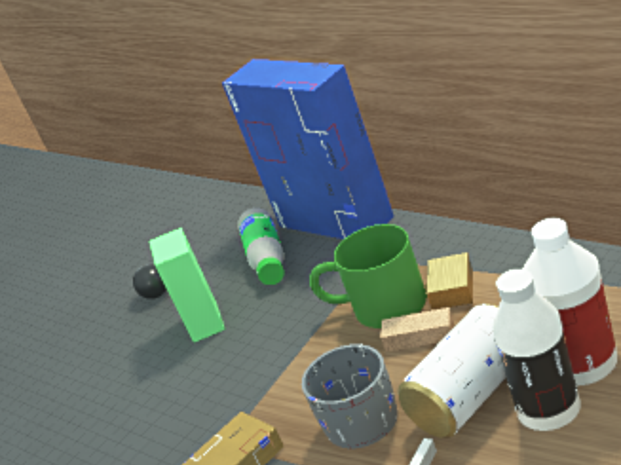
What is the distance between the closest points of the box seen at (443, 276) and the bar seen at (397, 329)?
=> around 2.5 centimetres
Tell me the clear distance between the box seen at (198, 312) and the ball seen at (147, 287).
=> around 5.6 centimetres
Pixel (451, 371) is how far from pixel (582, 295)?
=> around 13.3 centimetres
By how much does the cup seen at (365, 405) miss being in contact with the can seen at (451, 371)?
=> around 1.1 centimetres
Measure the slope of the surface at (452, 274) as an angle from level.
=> around 0°
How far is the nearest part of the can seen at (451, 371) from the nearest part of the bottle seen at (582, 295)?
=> around 0.8 centimetres
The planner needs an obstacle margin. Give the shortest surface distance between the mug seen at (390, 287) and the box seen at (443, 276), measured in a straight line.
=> around 0.6 centimetres
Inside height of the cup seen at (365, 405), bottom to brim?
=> around 5.5 centimetres
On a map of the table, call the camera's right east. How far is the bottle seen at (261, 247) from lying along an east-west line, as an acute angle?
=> around 79°
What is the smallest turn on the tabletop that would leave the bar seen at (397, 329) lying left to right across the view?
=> around 7°
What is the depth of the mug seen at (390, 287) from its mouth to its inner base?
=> around 7.2 centimetres
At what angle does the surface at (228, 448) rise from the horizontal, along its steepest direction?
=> around 0°
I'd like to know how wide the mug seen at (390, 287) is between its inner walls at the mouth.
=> around 7.8 centimetres
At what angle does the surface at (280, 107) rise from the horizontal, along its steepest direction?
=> around 90°
